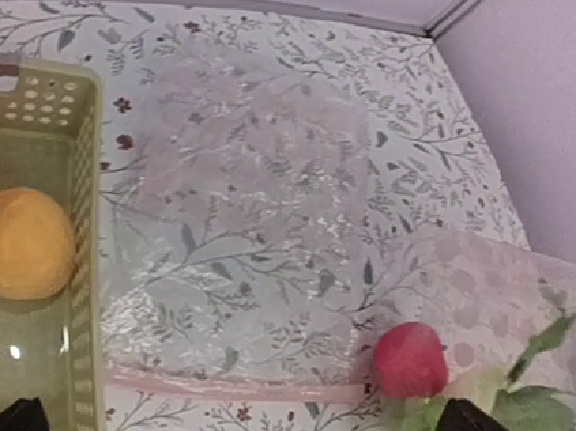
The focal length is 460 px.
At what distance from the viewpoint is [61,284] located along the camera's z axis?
28.3 centimetres

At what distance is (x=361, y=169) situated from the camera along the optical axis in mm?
545

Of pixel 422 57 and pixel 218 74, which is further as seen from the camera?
pixel 422 57

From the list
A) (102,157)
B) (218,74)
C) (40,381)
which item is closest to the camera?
(40,381)

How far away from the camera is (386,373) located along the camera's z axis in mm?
402

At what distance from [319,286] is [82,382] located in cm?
24.9

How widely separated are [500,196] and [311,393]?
487mm

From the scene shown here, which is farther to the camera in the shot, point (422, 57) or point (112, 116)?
point (422, 57)

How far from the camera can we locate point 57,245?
268mm

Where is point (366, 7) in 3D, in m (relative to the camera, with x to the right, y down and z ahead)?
(0.134, -0.336, 0.698)

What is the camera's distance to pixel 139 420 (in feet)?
1.033

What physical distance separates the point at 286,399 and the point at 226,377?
0.060 meters

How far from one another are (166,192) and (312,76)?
263 millimetres

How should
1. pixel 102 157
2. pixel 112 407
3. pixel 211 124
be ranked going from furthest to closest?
pixel 211 124 > pixel 102 157 > pixel 112 407

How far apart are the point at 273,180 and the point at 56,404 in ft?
0.956

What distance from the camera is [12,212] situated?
0.820 ft

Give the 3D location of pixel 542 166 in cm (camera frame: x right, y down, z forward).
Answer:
(44.6, -8.0, 72.7)

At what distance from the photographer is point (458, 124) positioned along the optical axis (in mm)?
717

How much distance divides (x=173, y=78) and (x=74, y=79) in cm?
15.7

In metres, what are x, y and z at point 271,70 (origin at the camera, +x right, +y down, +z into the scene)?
(-0.018, -0.171, 0.528)

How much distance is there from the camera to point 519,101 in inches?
29.17

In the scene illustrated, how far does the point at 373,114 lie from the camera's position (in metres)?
0.598

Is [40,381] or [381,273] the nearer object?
[40,381]
